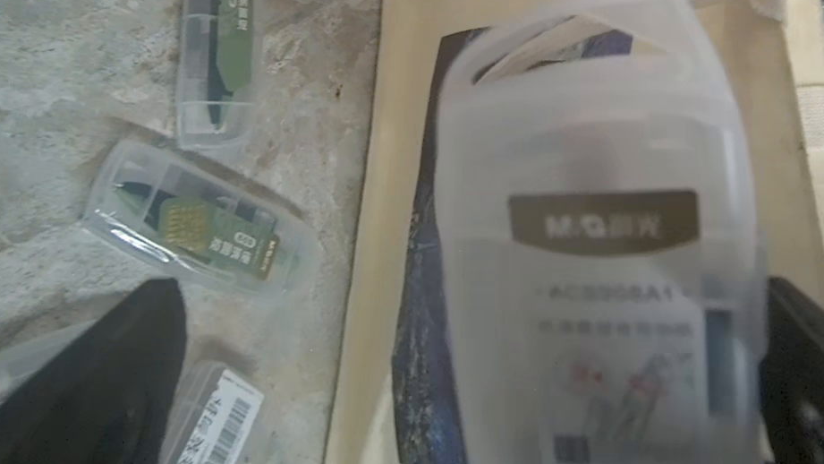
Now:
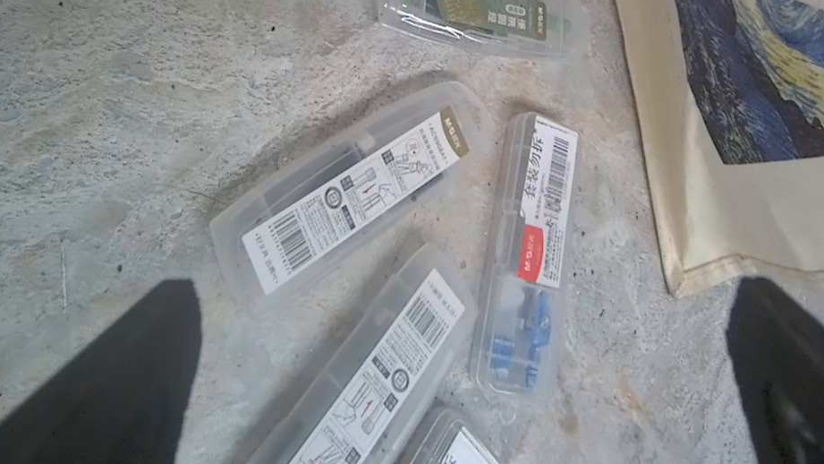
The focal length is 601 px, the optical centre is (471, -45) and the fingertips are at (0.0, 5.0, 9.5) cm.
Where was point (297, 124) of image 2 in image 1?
out of view
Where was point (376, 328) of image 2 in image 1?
out of view
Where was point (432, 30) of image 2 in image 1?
[141, 247]
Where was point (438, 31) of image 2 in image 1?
[148, 250]
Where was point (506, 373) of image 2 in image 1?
out of view
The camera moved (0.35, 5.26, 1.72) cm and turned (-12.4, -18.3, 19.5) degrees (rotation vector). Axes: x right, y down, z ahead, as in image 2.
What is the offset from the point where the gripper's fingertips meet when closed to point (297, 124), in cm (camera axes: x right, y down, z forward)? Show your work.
Same point in image 1: out of view, so can't triangulate
Estimated depth ~ 28.0 cm
Right of the camera ~ -8.0 cm
Down from the camera ~ 7.3 cm
Offset = (right, down, depth) - fingertips = (-8.0, 7.3, 28.0) - (0.0, 5.0, 9.5) = (-8.0, 2.3, 18.5) cm
If I closed now, would that point be between the fingertips? no
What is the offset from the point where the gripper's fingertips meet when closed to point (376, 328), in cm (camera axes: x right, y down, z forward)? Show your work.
Same point in image 1: out of view, so can't triangulate
Estimated depth ~ 26.4 cm
Right of the camera ~ -4.1 cm
Down from the camera ~ 15.3 cm
Offset = (right, down, depth) - fingertips = (-4.1, 15.3, 26.4) - (0.0, 5.0, 9.5) = (-4.1, 10.3, 16.9) cm
If I closed now, would that point be between the fingertips? no
